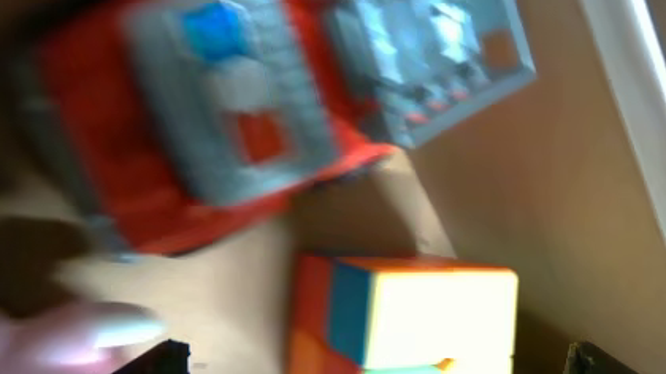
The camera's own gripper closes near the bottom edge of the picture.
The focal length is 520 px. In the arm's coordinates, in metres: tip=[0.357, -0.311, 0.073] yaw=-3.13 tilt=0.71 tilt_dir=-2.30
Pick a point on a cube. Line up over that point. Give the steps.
Cube: at (401, 320)
Spot straight below the gripper: (242, 302)
Offset right in the image ≈ 0.028 m
Offset up in the image ≈ 0.001 m
Image right, in the arm's axes = (cos(yaw), sin(yaw)) = (cos(-3.13), sin(-3.13)) = (-1.000, -0.012)
Image up, in the arm's axes = (-sin(yaw), cos(yaw)) = (0.012, -1.000)
Move = offset right × image right + offset up × image up = 0.028 × (-1.000, -0.012) + 0.001 × (0.012, -1.000) = (-0.028, -0.001) m
Goal = tip + move = (0.357, -0.311) + (-0.028, -0.001) = (0.329, -0.312) m
Distance to move = √((-0.028)² + (-0.001)²) = 0.028 m
Lined up to begin with (within 0.02 m)? 0.028 ≥ 0.02, so no
